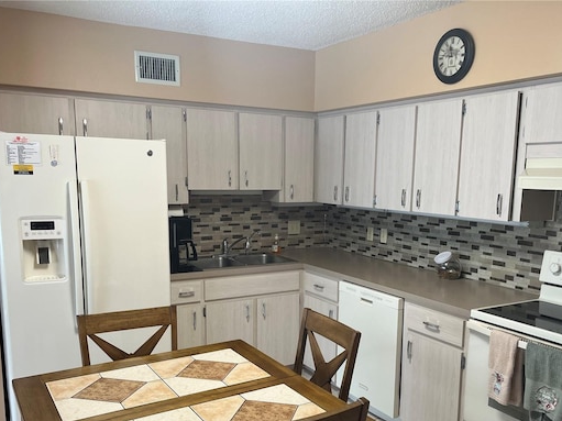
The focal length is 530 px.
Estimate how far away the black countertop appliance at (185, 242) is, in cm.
365.2
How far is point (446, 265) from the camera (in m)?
3.363
